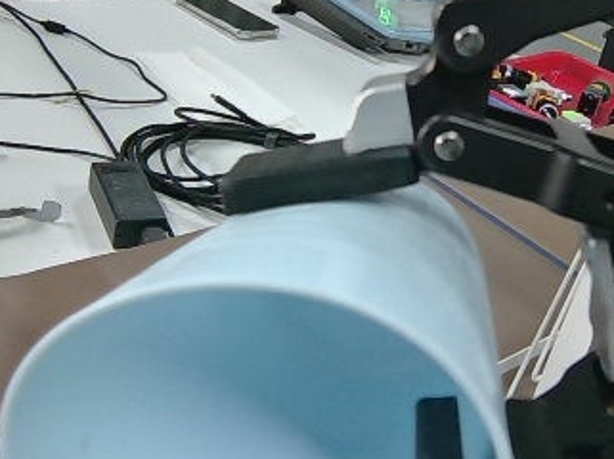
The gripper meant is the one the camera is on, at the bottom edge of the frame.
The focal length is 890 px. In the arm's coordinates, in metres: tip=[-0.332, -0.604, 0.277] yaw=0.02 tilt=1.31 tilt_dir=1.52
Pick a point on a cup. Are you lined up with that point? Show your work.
Cup: at (232, 393)
Going straight down, the gripper lands: below the image
Gap right in the image ~ -0.050 m
Gap up in the image ~ 0.023 m
Image right, in the arm's axes = (cos(yaw), sin(yaw)) = (cos(0.02), sin(0.02)) = (1.000, 0.020)
Image up, in the arm's axes = (-sin(yaw), cos(yaw)) = (-0.020, 1.000)
Move = gap right * image right + gap up * image up = -0.050 * (1.000, 0.020) + 0.023 * (-0.020, 1.000) = (-0.050, 0.022) m
New position = tip + move = (-0.332, -0.604) + (-0.050, 0.022) = (-0.382, -0.582) m
Distance to move = sqrt((-0.050)**2 + 0.022**2) = 0.055 m
Lined up (within 0.02 m)? 0.055 >= 0.02, so no
